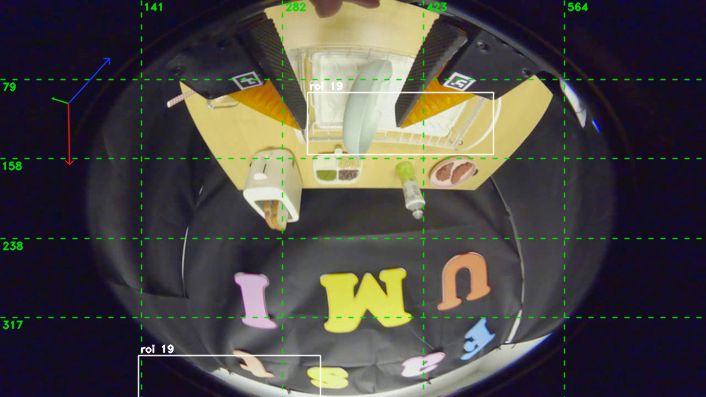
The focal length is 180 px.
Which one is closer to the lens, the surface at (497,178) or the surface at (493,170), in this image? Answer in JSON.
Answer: {"value": "surface at (493,170)"}
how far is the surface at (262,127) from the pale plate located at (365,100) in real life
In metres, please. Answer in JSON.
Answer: {"value_m": 0.354}
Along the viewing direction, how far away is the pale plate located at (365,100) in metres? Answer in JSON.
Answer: {"value_m": 0.178}
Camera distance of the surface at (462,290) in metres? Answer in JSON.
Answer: {"value_m": 0.577}
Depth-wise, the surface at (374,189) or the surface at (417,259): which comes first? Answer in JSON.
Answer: {"value": "surface at (417,259)"}
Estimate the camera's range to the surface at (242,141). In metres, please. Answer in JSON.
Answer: {"value_m": 0.443}
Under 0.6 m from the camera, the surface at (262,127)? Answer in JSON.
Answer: {"value": true}
